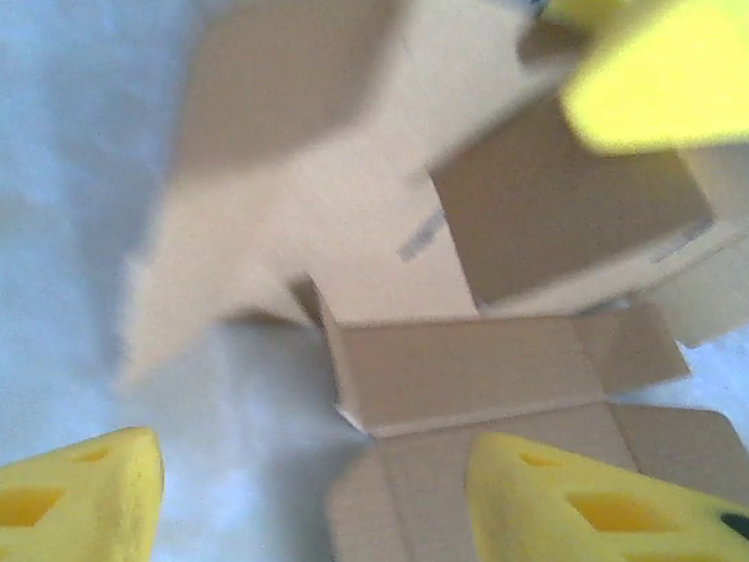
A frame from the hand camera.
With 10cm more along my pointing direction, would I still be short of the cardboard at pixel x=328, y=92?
no
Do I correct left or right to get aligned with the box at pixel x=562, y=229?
Right, that's it.
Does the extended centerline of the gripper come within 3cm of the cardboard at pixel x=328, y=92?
no
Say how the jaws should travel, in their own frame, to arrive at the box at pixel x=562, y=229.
It's 5.6cm right, 2.5cm up and 4.3cm forward in the gripper's frame.
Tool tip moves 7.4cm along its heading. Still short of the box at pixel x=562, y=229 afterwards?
no
